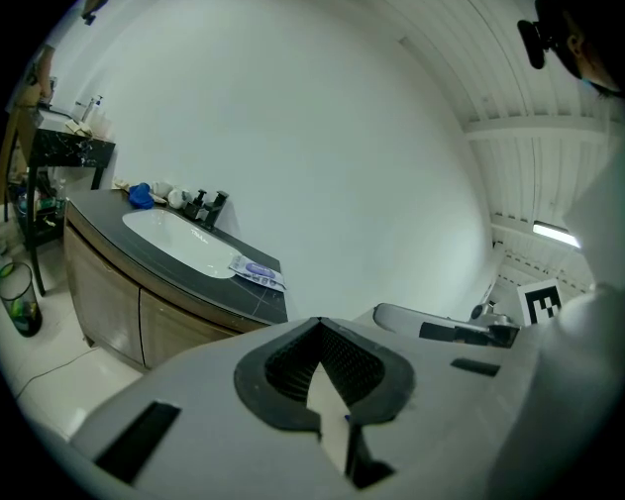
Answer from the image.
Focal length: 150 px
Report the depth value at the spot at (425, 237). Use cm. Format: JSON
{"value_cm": 103.2}
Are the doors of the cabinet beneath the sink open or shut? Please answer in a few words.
They are shut.
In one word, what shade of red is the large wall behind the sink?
White
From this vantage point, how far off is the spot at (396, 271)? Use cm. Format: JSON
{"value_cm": 106.9}
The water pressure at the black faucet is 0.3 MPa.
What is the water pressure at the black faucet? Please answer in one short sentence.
The water pressure at the black faucet is 0.3 MPa.
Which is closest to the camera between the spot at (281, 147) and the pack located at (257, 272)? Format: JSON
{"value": "pack located at (257, 272)"}
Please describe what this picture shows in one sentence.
A wide-angle view from a gripper shows a washroom area with a white sink set in a dark countertop above a wooden cabinet, beside a plain wall and beneath a white ceiling.
